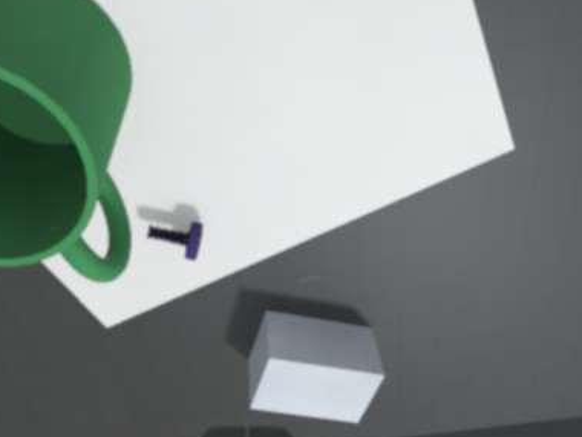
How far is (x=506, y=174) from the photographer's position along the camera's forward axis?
302mm

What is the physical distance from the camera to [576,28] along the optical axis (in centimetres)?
26.5

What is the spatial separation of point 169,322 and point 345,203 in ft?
0.40

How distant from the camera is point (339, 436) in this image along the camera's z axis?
41.2 centimetres

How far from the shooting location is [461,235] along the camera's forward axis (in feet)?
1.05

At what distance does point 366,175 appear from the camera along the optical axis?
0.969ft

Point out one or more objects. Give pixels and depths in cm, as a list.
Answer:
- bolt (181, 238): 29.3 cm
- block (313, 367): 31.6 cm

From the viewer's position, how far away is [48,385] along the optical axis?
362 mm

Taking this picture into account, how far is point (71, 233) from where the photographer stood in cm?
19.6

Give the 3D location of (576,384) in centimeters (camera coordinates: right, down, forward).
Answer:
(18.7, 10.9, 39.8)

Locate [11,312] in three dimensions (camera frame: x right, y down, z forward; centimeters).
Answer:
(-15.6, 5.2, 32.6)

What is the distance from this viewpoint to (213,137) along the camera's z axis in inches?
10.92
